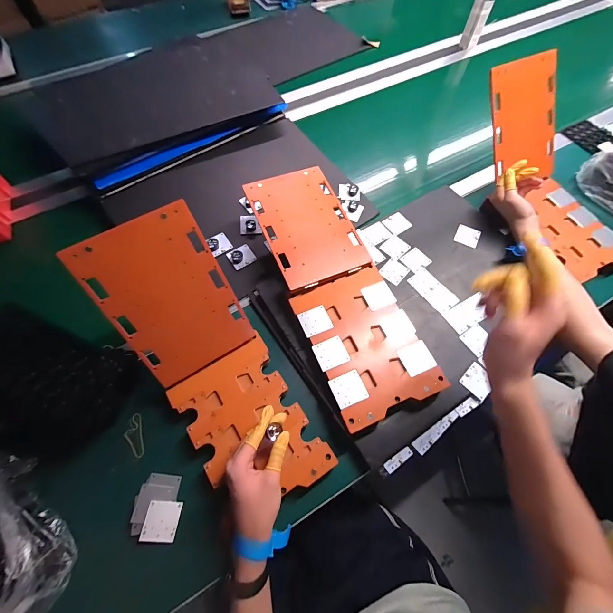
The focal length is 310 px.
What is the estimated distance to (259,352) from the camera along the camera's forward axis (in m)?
0.506

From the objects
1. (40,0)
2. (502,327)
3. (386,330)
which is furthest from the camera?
(40,0)

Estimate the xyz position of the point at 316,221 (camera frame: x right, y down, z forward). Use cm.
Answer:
(1.9, -15.6, 55.7)

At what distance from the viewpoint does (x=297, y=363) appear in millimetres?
522

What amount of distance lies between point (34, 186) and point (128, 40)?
2.586 ft

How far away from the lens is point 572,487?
324mm

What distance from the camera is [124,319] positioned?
413 millimetres

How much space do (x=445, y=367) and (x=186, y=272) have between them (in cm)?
43.3

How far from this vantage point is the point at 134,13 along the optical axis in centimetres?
108.1

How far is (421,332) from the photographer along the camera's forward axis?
53.7cm

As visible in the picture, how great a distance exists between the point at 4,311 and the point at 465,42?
1.374 meters

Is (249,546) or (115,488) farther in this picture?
(115,488)

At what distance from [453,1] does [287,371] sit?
5.292 ft

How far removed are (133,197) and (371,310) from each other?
0.581 m

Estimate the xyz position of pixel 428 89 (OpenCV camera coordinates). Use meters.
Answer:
(0.407, -0.721, 1.014)

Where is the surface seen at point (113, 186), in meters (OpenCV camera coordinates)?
(-0.416, -0.257, 0.657)

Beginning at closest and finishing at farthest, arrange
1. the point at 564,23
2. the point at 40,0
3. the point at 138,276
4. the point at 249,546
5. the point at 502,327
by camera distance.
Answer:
the point at 502,327
the point at 249,546
the point at 138,276
the point at 564,23
the point at 40,0

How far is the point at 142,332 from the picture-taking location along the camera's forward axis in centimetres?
43.0

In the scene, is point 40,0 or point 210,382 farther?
point 40,0

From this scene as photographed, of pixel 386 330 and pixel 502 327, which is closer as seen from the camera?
pixel 502 327

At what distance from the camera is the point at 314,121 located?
0.912 meters

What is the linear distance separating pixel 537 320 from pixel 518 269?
0.175ft

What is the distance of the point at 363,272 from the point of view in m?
0.539
